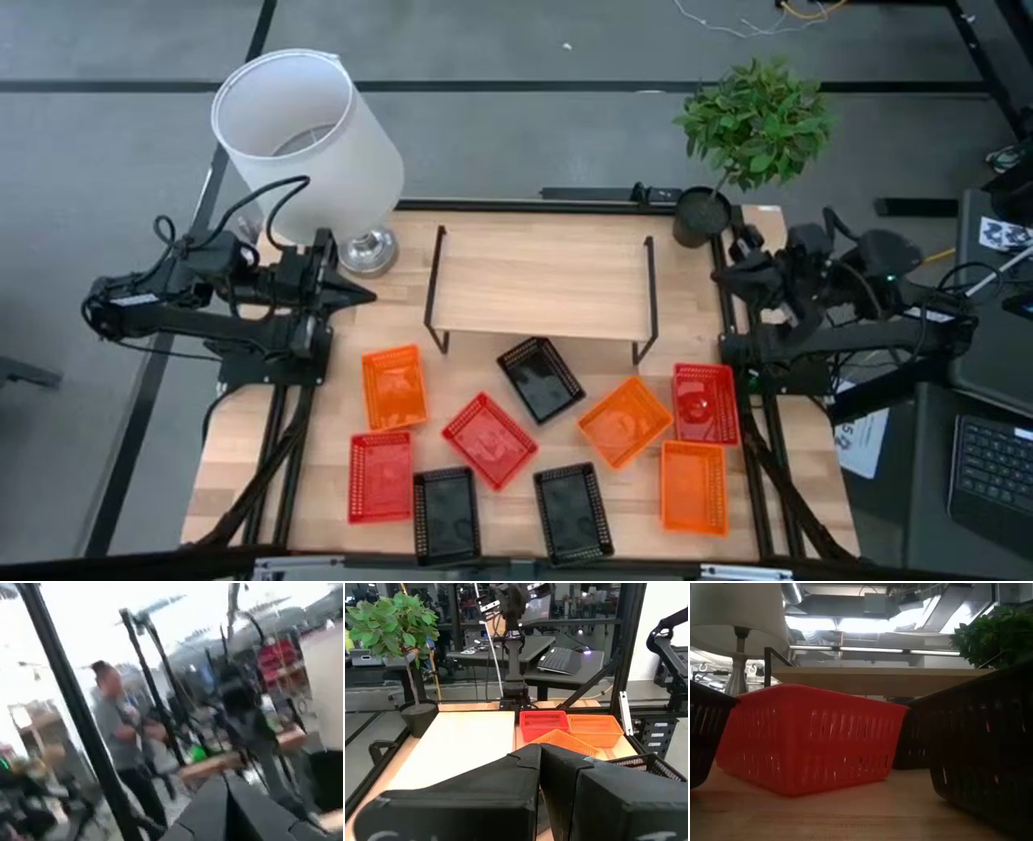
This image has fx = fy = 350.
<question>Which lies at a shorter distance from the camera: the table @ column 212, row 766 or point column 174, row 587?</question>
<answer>the table @ column 212, row 766</answer>
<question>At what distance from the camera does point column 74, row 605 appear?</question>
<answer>~3.94 m</answer>
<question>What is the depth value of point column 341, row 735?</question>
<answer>~0.59 m</answer>
